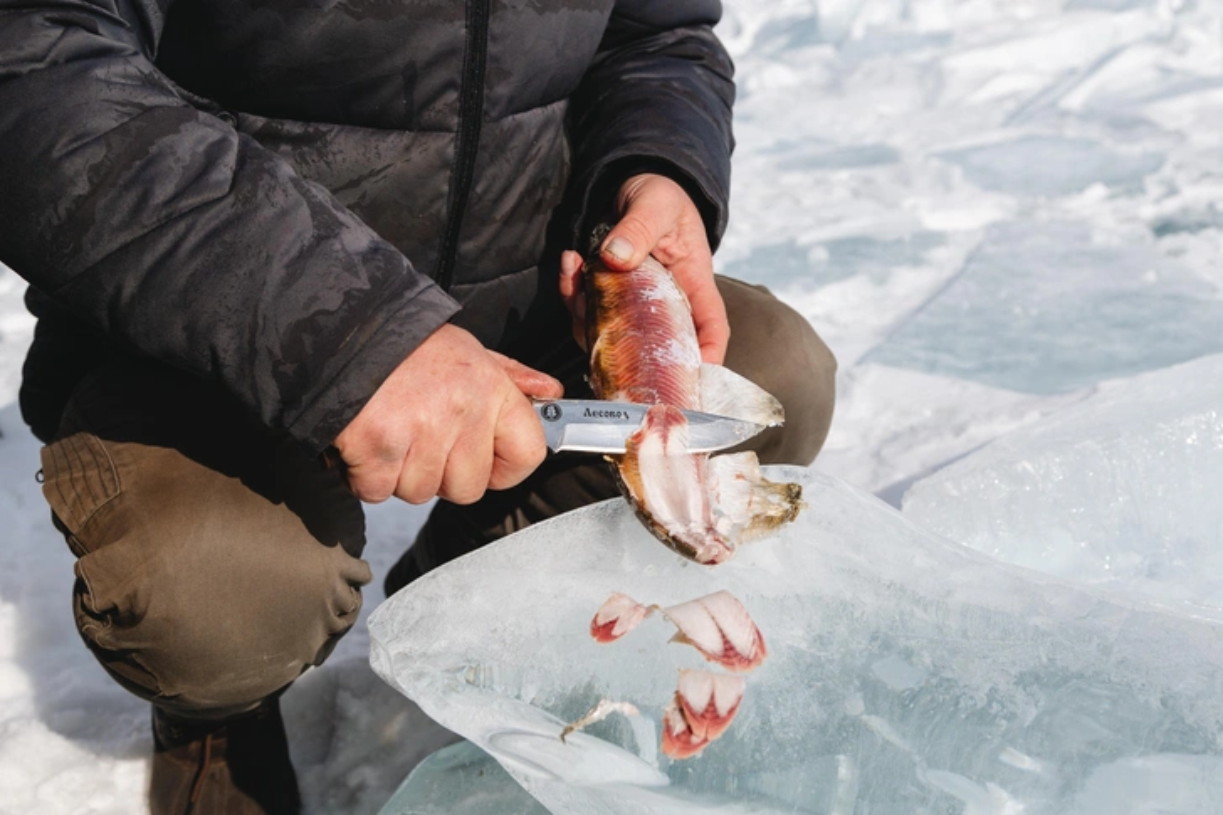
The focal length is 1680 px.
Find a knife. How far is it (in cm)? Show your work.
Location: (625, 424)
Edge pixels: (540, 422), (763, 429)
Size in pixels = √((763 - 540)² + (429 - 422)²) = 223 px
Actual size ≈ 12.7 cm
Distance = focal length × actual size / size in pixels = 1680 × 12.7 / 223 = 95.7 cm
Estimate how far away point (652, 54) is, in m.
1.211
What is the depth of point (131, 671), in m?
0.984
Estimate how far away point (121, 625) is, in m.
0.966
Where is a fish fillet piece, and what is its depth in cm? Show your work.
Location: (672, 385)
Edge pixels: (598, 261), (733, 553)
Size in pixels = √((733 - 598)² + (553 - 261)²) = 322 px
Actual size ≈ 19.3 cm
Distance = focal length × actual size / size in pixels = 1680 × 19.3 / 322 = 100.7 cm
